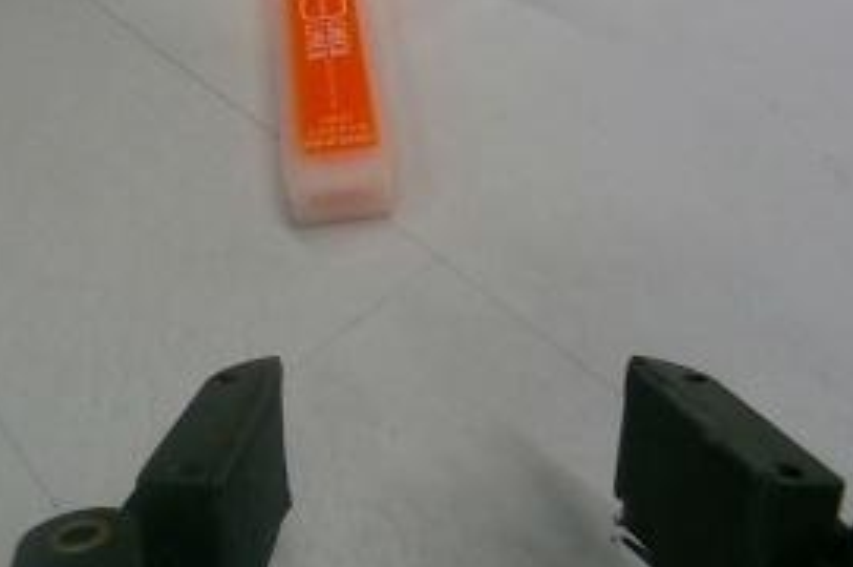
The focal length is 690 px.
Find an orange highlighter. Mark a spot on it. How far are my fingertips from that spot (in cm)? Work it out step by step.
Where the fingertips would meet: pixel (446, 410), depth ≈ 11.2 cm
Orange highlighter: pixel (335, 143), depth ≈ 15.3 cm
Forward = object depth − fingertip depth = 15.3 − 11.2 = 4.1 cm
Right of the fingertips ≈ -2.2 cm
Down from the fingertips ≈ -5.8 cm
Total distance = √(forward² + right² + down²) = √(4.1² + (-2.2)² + (-5.8)²) = 7.4 cm
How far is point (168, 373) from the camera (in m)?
0.142
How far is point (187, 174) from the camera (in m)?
0.174
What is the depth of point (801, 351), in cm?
13.6
